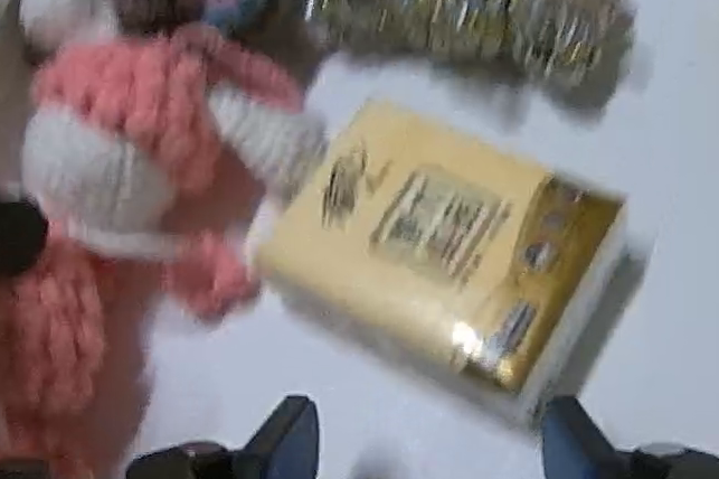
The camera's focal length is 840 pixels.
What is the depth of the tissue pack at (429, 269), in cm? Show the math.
Real size ≈ 5.4 cm
Opposite edges: (386, 347), (498, 148)
Size in the image = sqrt((498 - 386)^2 + (347 - 148)^2) = 228 px
Depth = focal length * real size / size in the image = 840 * 5.4 / 228 = 19.9 cm
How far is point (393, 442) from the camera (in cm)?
19.3
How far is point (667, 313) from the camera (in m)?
0.20
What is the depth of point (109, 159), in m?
0.19
